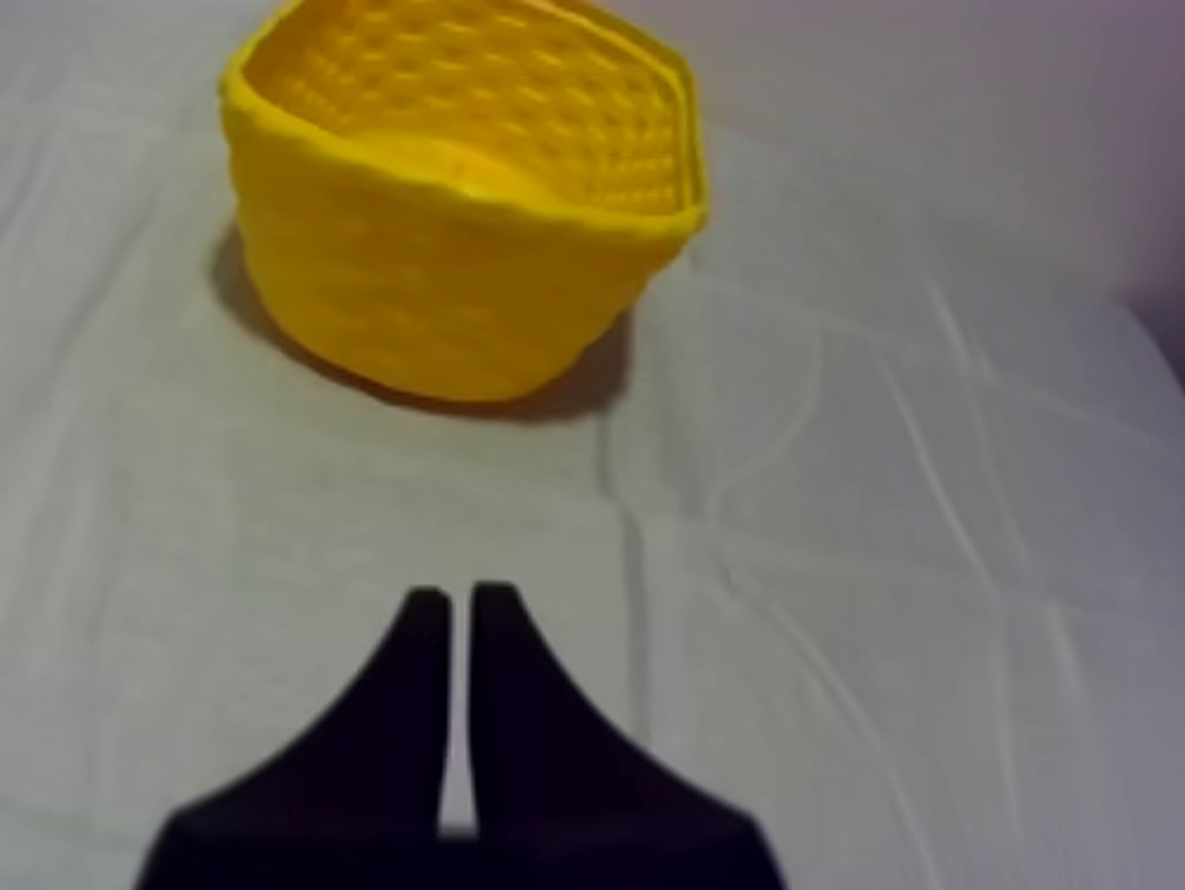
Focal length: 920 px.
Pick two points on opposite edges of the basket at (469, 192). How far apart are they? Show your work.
Actual span ~ 16.7 cm
Edge pixels: (237, 202), (708, 202)
Apparent span = 708 - 237 = 471 px
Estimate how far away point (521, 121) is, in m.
0.468
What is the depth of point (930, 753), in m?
0.317
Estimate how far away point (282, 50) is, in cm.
34.6
